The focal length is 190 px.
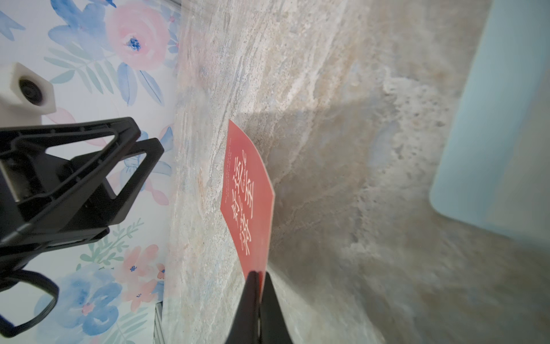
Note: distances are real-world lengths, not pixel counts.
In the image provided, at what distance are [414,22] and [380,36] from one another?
13 millimetres

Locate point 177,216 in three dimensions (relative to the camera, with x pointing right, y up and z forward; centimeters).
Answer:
(-15.8, -7.6, 35.8)

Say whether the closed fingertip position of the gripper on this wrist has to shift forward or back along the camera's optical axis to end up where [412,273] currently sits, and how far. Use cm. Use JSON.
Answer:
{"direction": "back", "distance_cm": 2.0}

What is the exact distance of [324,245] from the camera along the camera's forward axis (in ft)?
0.348

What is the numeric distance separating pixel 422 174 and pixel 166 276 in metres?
0.473

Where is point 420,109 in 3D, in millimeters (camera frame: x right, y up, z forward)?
(62, 23, 76)

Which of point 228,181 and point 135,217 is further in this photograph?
point 135,217

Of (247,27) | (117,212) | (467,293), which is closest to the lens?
(467,293)

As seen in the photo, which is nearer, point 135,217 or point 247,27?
point 247,27

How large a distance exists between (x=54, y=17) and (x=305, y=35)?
1.777 ft

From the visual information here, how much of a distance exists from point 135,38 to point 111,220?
0.468 meters

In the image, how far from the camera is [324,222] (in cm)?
10.7

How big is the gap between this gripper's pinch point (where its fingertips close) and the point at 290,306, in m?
0.043

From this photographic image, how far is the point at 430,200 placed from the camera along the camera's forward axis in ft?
0.235

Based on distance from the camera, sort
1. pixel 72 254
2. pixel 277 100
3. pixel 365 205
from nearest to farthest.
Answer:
pixel 365 205
pixel 277 100
pixel 72 254

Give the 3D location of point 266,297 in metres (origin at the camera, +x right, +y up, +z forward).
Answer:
(0.001, -0.045, 0.074)

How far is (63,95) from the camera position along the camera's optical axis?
15.08 inches

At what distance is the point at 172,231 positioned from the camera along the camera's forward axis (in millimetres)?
381

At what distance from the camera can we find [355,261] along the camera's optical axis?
92mm

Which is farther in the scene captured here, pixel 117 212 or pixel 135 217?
pixel 135 217

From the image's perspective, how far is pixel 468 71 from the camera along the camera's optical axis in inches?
2.58

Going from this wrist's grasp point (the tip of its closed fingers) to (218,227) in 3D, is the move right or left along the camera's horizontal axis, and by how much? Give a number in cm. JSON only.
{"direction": "left", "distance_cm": 5.0}

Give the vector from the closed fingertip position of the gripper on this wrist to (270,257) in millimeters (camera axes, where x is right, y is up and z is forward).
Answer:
(5, -8, 46)

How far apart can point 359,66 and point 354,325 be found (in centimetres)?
11.7

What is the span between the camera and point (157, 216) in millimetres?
479

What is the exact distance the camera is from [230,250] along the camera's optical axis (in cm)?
19.1

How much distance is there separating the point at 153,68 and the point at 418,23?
547 mm
